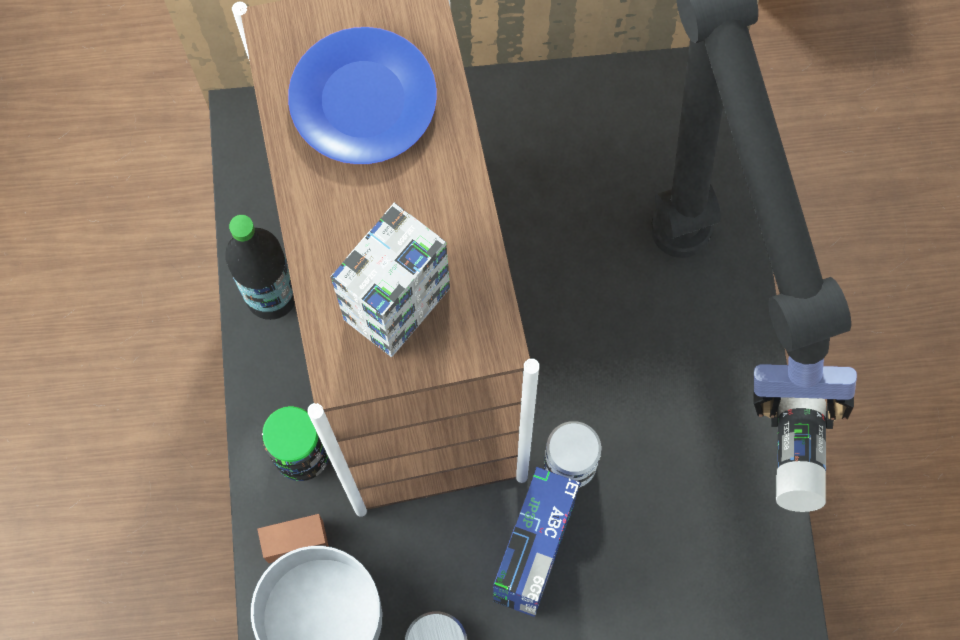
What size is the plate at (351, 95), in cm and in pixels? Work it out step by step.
True span ≈ 16.0 cm
Edges: (288, 95), (435, 95)
Apparent span = 435 - 288 = 147 px
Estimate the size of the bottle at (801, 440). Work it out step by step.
True span ≈ 14.2 cm
Edges: (801, 398), (801, 511)
Apparent span = 511 - 398 = 113 px
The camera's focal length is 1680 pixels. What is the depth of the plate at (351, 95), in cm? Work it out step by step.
Depth = focal length * true span / apparent span = 1680 * 16.0 / 147 = 182.9 cm
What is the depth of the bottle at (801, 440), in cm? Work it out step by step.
Depth = focal length * true span / apparent span = 1680 * 14.2 / 113 = 211.1 cm
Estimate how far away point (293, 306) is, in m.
2.422
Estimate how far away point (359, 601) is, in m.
2.302
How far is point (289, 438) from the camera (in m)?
2.225
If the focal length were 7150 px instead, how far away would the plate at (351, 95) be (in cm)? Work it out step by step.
Depth = focal length * true span / apparent span = 7150 * 16.0 / 147 = 778.2 cm
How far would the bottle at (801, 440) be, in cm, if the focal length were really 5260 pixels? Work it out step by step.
Depth = focal length * true span / apparent span = 5260 * 14.2 / 113 = 661.0 cm
